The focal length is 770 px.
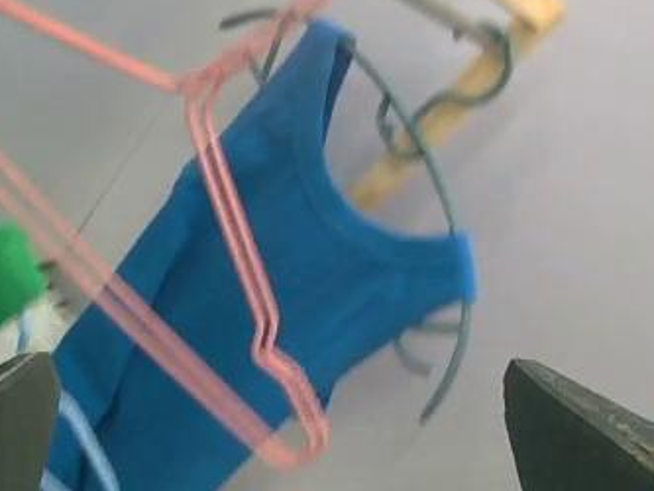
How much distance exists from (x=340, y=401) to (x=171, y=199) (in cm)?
29.2

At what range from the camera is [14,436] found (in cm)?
12.5

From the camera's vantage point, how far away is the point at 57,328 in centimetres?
88.0

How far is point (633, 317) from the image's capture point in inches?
26.05

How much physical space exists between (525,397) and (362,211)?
49.4 centimetres

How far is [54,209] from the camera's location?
0.891 m

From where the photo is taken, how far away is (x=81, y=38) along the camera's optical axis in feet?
2.349

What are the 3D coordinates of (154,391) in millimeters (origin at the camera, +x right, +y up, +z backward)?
(-153, -129, -670)

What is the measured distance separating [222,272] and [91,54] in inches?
10.52

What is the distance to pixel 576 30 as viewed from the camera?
663mm

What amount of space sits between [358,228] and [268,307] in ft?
0.316

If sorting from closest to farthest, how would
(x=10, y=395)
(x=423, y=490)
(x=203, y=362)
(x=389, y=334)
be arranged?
(x=10, y=395) → (x=389, y=334) → (x=203, y=362) → (x=423, y=490)

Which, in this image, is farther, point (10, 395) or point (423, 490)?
point (423, 490)

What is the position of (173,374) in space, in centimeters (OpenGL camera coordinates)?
(-13.0, -10.9, -64.4)

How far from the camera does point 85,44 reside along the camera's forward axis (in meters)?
0.724

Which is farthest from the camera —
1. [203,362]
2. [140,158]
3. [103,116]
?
[140,158]

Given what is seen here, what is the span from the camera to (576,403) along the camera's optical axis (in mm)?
117

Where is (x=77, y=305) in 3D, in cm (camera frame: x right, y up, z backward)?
(-30.7, -7.4, -93.1)

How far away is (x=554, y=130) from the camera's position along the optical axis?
67.8 cm

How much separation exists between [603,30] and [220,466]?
473 millimetres

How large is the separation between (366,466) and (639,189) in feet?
1.249

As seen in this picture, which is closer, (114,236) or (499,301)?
(499,301)

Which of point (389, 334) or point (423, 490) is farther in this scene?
point (423, 490)
